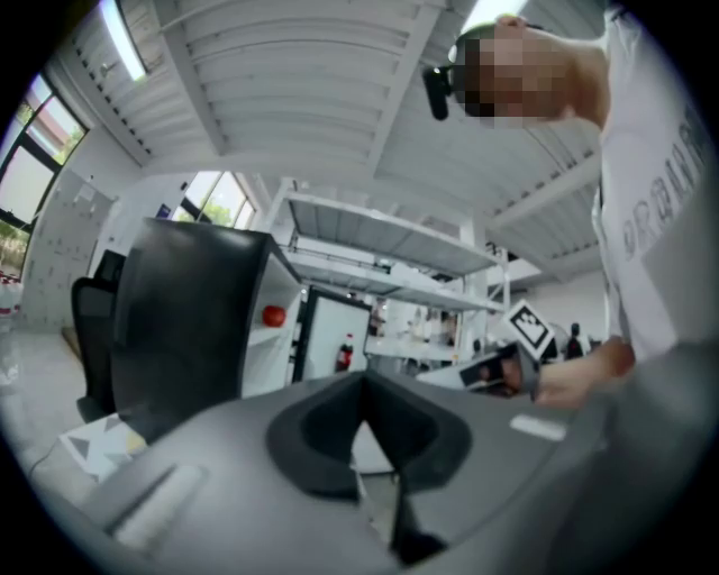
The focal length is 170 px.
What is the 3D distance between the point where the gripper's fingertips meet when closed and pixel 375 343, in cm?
87.1

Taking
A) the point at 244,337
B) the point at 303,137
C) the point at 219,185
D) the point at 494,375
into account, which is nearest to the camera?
the point at 494,375

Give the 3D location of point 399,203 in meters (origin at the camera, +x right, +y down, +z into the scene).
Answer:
(0.472, -1.026, 1.933)

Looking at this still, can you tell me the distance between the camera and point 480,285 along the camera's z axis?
66.63 inches

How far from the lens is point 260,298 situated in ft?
1.843

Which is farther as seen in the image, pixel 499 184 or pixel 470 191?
pixel 470 191

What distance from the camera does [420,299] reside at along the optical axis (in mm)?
1442

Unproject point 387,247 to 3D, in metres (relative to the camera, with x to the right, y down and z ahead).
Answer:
(0.240, -0.365, 1.528)

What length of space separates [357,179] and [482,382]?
2.014 metres

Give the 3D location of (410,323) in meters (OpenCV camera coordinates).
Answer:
(1.338, 0.999, 4.409)

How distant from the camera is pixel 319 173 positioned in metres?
1.636

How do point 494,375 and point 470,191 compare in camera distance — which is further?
point 470,191

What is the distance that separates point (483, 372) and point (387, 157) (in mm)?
2067

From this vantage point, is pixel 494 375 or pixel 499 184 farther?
pixel 499 184

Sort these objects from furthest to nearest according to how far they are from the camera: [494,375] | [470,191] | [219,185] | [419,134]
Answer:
[219,185] → [470,191] → [419,134] → [494,375]

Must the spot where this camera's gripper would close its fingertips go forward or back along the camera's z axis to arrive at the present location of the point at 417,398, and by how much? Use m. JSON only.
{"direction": "back", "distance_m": 0.044}

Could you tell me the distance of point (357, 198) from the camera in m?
3.782

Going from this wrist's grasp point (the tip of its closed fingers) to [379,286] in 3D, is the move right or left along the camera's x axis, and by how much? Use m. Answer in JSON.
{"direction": "right", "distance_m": 0.128}

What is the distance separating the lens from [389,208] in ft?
12.735

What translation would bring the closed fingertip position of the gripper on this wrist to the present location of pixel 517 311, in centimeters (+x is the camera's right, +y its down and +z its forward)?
(18.8, -2.3, 5.7)

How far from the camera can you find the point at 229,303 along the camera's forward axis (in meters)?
0.210

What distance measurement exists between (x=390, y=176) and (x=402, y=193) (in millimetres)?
253

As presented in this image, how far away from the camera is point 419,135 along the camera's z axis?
1.232 meters

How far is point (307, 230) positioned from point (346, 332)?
110.2 cm

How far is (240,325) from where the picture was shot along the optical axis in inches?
8.24

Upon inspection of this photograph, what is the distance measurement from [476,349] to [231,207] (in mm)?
6294

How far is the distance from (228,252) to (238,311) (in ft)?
0.310
